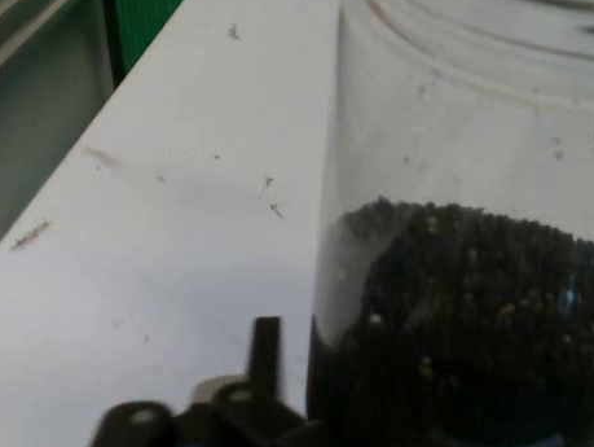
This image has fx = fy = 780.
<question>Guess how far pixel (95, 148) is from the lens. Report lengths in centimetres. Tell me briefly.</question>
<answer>The camera is separated from pixel (95, 148) by 35.5 centimetres.</answer>
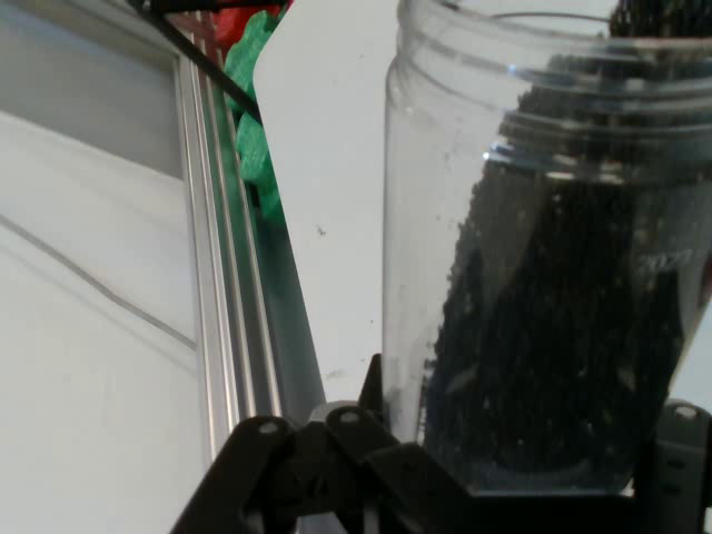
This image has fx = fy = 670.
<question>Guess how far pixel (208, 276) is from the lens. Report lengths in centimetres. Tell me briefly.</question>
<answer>The camera is separated from pixel (208, 276) by 73.5 centimetres.</answer>
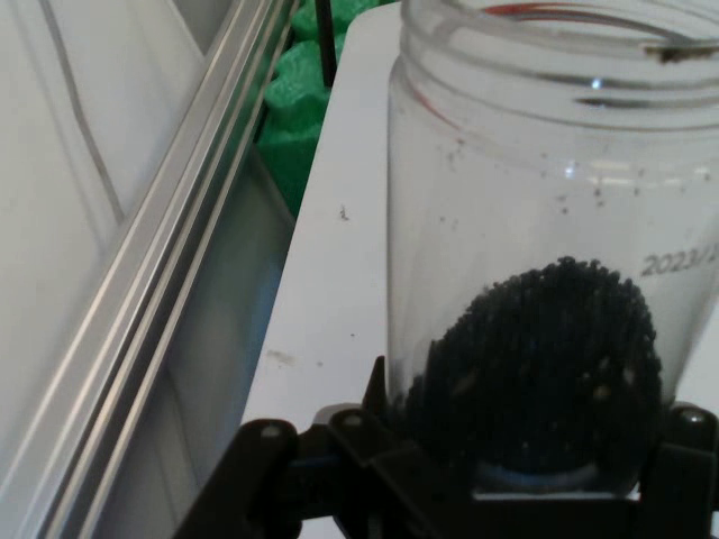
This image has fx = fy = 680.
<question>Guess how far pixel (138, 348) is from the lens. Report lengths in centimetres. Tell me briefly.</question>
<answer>The camera is separated from pixel (138, 348) by 53.7 centimetres.</answer>
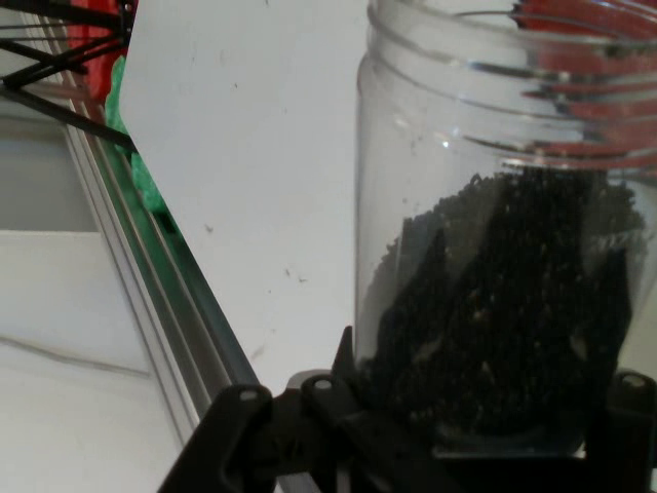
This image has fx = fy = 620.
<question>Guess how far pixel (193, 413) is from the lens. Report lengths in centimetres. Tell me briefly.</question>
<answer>The camera is separated from pixel (193, 413) by 59.8 centimetres.</answer>
